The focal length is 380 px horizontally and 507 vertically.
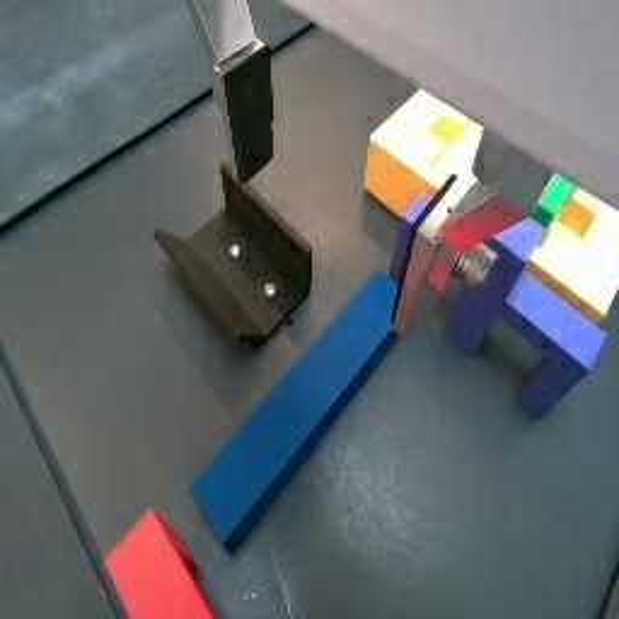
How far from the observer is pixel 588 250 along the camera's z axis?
31.0 cm

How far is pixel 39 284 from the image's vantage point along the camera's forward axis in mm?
361

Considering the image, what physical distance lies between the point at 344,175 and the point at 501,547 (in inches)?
12.01

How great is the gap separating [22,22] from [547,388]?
0.562 m

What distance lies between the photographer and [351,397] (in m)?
0.308

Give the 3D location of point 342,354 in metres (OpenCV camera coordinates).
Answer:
(0.030, 0.026, 0.289)

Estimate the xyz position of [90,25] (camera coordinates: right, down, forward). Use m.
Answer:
(-0.240, -0.242, 0.423)

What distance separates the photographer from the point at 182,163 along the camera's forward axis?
436 millimetres

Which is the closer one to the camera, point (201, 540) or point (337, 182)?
point (201, 540)

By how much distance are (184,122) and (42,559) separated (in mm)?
376

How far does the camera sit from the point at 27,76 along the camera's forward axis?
0.396 m

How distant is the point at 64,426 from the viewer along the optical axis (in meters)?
0.300

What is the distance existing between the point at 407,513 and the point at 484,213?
0.727 ft

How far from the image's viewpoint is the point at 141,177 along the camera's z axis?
1.398 ft

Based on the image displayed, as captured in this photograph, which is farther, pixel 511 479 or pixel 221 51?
pixel 511 479

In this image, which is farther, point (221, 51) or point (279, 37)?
point (279, 37)

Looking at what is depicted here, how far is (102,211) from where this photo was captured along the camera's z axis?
0.403 metres
